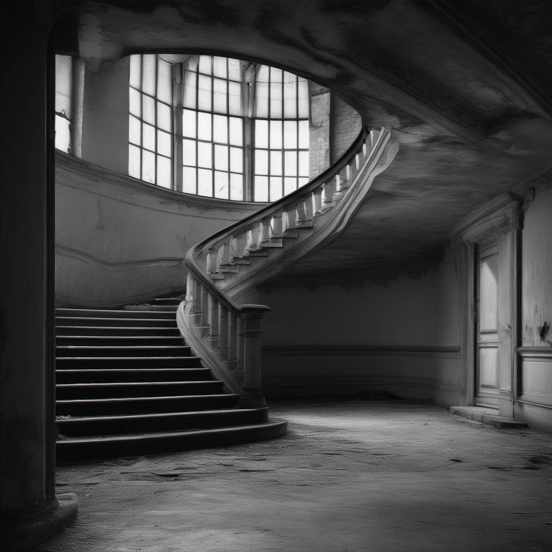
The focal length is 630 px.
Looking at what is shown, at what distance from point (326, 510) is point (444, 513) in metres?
0.62

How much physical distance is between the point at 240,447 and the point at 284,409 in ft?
10.9

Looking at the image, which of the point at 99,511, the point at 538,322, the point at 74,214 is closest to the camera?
the point at 99,511

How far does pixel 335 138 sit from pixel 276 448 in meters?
8.96

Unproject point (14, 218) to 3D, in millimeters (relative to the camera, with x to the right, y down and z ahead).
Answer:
(-1144, -251, 2748)

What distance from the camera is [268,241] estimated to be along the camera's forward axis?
8961mm

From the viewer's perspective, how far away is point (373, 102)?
5012mm

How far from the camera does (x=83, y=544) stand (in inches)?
110

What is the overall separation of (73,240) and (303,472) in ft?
21.5

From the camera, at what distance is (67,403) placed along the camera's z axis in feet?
18.3

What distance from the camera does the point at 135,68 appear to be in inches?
451

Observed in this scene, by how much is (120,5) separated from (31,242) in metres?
1.52

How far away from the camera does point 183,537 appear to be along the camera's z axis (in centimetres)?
288

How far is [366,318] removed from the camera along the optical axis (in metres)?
11.4

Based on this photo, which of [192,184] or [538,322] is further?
[192,184]

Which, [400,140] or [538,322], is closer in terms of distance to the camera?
[400,140]

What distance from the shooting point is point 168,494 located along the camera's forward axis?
3727 mm

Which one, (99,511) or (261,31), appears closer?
(99,511)

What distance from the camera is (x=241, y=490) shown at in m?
3.83

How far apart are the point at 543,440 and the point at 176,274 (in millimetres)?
7133

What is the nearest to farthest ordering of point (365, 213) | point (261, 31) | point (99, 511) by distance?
1. point (99, 511)
2. point (261, 31)
3. point (365, 213)

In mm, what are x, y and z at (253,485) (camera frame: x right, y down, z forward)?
(-145, 1327, 3984)

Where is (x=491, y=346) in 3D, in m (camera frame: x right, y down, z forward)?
(2.85, 0.93, 8.29)
